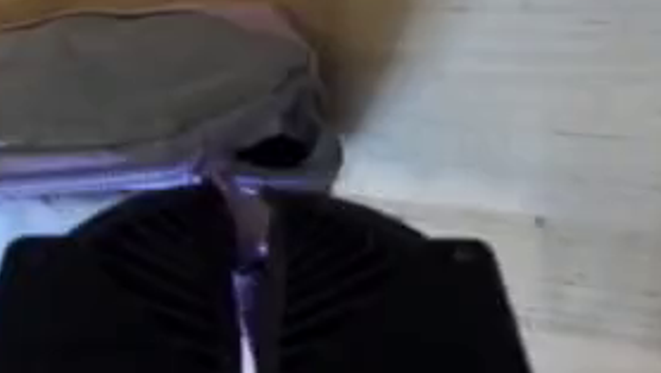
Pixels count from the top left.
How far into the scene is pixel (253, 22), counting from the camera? Roughly 10.7 in.
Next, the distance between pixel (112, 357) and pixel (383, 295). Roughly 1.7 in.
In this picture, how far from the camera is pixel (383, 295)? Roughly 5.5 in.
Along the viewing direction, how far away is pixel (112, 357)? Roughly 4.8 in.
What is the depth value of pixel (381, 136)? Roughly 11.6 in.
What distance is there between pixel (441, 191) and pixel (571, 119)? Roughly 1.9 in.
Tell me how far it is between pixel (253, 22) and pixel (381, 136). Roughly 2.3 in.
